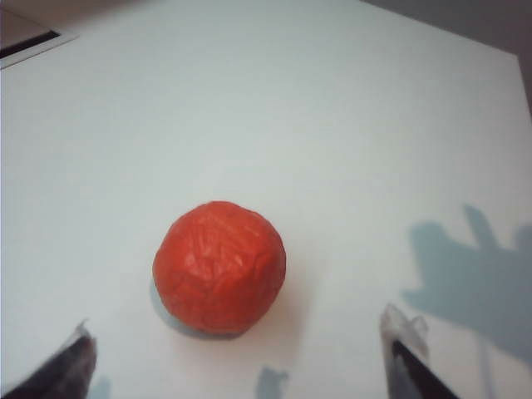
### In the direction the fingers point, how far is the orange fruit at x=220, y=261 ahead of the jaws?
The orange fruit at x=220, y=261: 0.080 m.

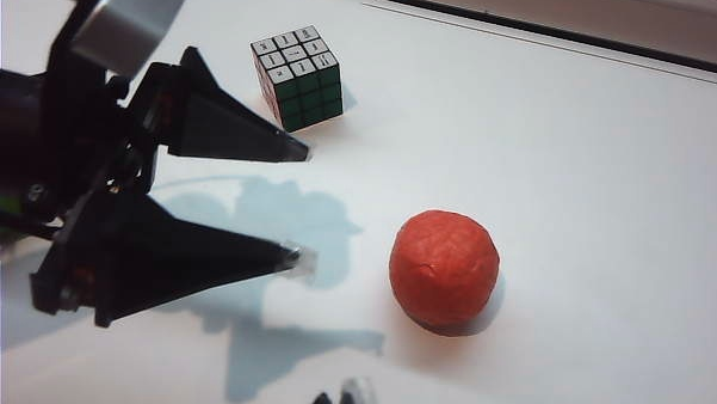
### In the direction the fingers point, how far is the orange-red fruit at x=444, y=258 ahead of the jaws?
The orange-red fruit at x=444, y=258: 0.194 m.

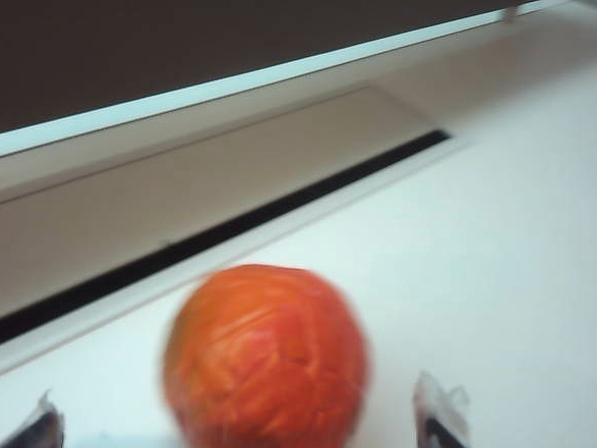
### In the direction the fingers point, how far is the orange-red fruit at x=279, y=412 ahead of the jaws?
The orange-red fruit at x=279, y=412: 0.024 m.

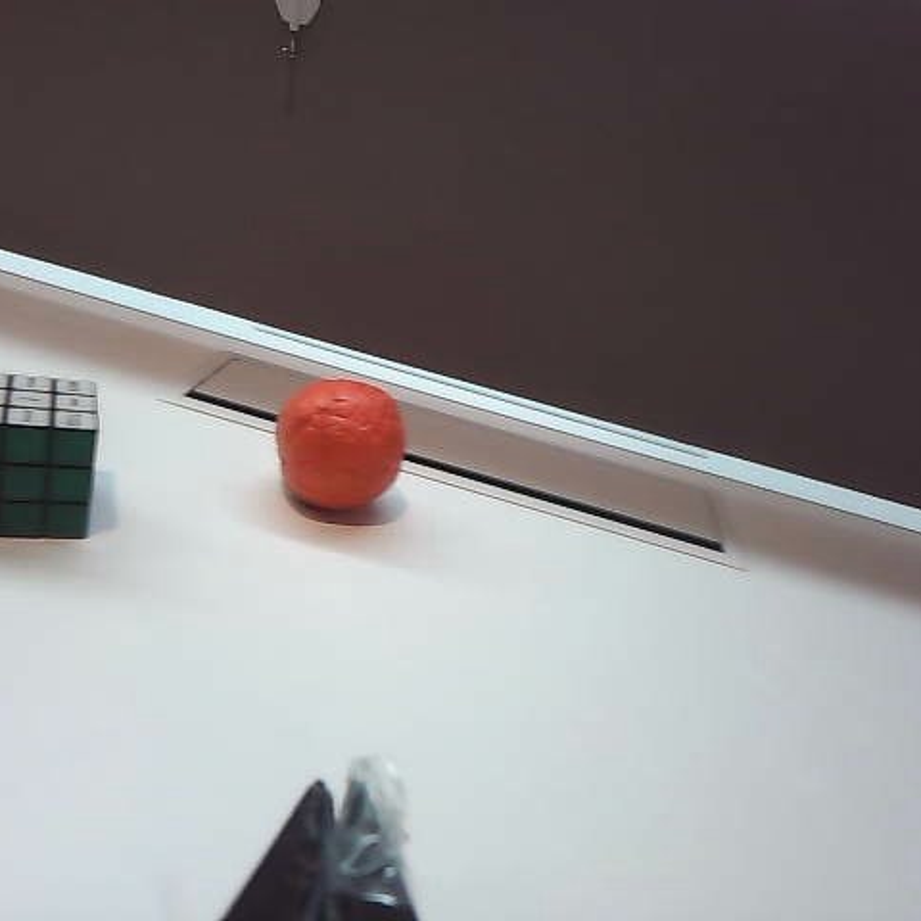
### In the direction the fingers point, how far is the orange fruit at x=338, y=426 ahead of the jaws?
The orange fruit at x=338, y=426: 0.331 m.

